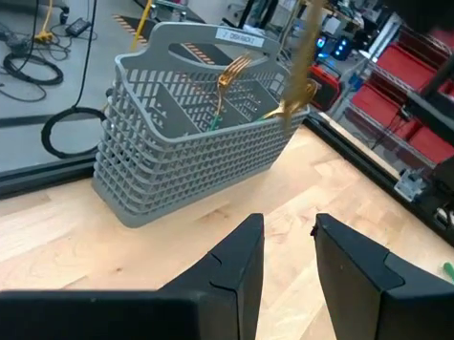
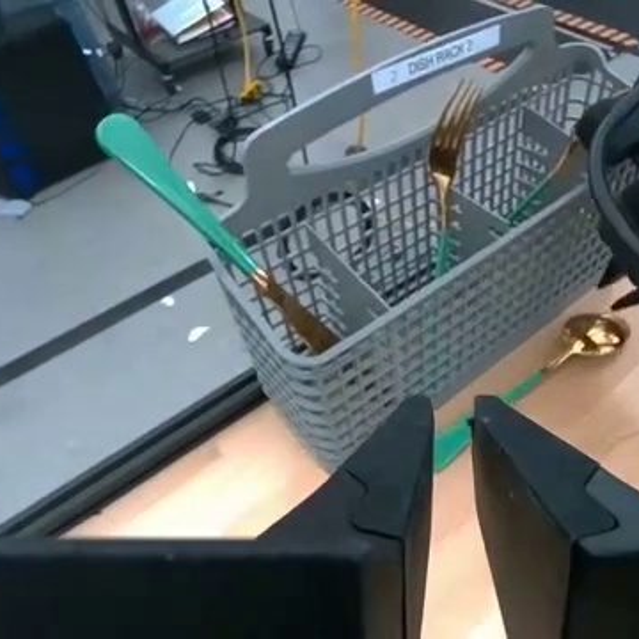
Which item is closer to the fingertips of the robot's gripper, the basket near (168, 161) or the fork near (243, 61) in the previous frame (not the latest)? basket
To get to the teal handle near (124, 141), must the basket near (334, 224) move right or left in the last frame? left
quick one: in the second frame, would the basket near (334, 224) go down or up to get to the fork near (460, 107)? up
